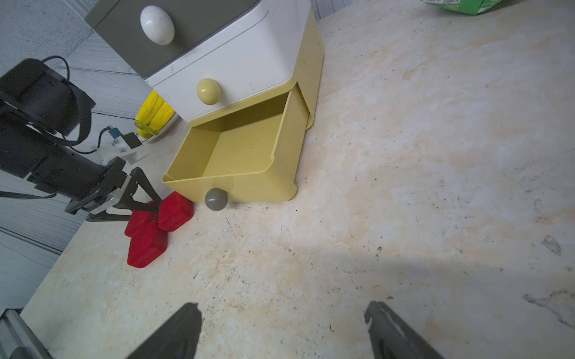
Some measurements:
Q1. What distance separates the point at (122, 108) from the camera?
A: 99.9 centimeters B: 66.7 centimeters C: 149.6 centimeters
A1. B

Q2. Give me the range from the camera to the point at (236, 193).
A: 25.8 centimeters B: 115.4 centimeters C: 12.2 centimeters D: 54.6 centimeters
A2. A

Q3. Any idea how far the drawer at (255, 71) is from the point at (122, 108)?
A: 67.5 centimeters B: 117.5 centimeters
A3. A

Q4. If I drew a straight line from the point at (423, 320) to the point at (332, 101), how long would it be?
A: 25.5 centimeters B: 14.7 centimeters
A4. A

